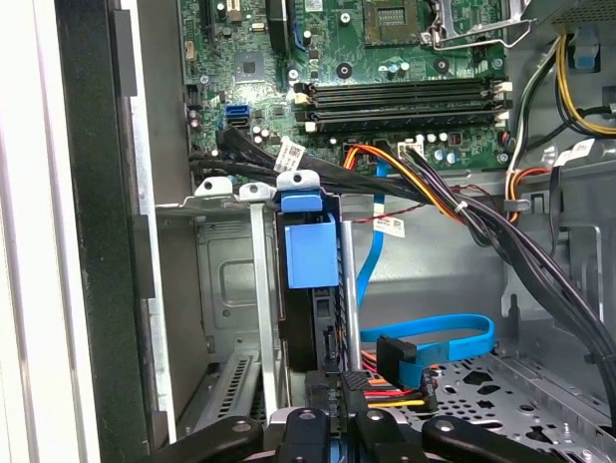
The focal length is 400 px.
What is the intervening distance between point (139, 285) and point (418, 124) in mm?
228

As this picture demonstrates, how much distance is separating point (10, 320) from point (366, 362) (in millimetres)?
290

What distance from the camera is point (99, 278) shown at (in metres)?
0.143

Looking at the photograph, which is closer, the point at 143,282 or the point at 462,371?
the point at 143,282

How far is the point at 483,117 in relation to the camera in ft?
0.964

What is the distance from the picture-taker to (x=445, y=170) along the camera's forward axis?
304 millimetres

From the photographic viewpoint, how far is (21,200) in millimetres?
314

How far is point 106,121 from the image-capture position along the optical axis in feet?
0.464

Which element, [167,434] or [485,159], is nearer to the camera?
[167,434]

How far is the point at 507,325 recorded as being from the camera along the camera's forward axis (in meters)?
0.322

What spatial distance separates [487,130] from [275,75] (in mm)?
168

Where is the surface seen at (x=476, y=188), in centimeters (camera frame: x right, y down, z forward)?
(13.3, -3.4, 31.1)

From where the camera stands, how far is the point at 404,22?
0.300 meters

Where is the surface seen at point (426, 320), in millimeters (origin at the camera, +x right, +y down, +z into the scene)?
(62, 47, 208)

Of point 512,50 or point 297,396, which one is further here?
point 512,50

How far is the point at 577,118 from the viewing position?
27.5cm

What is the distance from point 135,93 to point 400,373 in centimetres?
15.5
